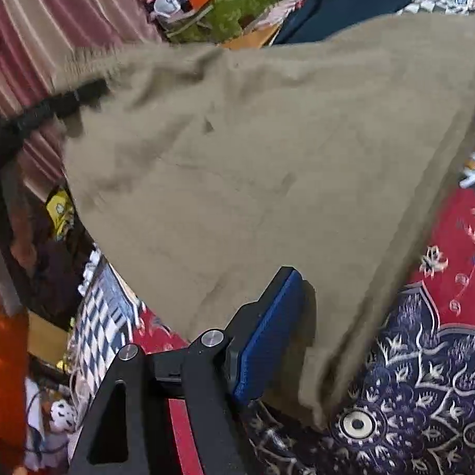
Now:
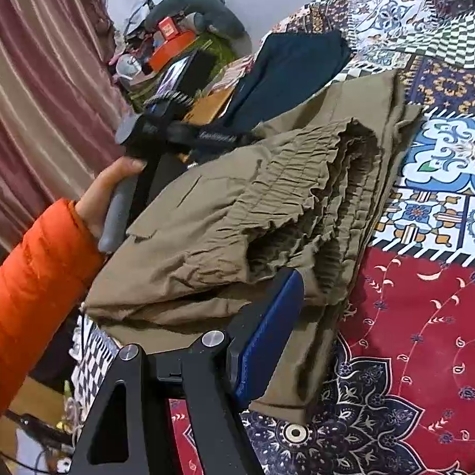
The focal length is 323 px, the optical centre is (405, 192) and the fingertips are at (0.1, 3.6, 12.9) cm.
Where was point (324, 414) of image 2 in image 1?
[397, 399]
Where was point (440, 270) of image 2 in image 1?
out of view
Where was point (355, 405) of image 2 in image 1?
[439, 388]
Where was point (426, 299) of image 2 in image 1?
out of view
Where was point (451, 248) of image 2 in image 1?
out of view
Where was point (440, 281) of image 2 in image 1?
out of view
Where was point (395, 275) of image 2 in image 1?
out of view
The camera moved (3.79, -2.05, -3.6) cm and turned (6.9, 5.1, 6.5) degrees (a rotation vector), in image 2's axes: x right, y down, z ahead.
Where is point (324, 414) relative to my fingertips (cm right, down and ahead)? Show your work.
In image 1: (397, 399)
Lens distortion: too large to triangulate
Depth ~ 12.8 cm
Right of the camera ~ -4.0 cm
Down from the camera ~ 11.0 cm
Offset = (right, down, depth) - fingertips = (-4.0, 11.0, 12.8) - (0.1, 3.6, 12.9) = (-4.1, 7.4, -0.1) cm
If I closed now, would that point be between the fingertips? no
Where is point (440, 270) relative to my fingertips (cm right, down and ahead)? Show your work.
In image 1: out of view, so can't triangulate
Depth ~ 19.2 cm
Right of the camera = (x - centre x) * depth / focal length = (440 - 405) * 19.2 / 323 = 2.1 cm
Down from the camera = (y - centre y) * depth / focal length = (270 - 192) * 19.2 / 323 = 4.6 cm
Offset = (right, down, depth) - fingertips = (2.1, 4.6, 19.2) - (0.1, 3.6, 12.9) = (2.0, 1.0, 6.3) cm
If I closed now, would that point be between the fingertips? no
